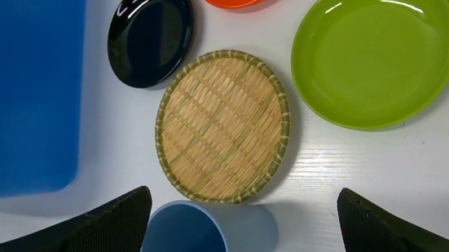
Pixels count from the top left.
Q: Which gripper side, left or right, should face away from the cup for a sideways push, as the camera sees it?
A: Right.
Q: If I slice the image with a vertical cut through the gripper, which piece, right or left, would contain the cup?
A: Left.
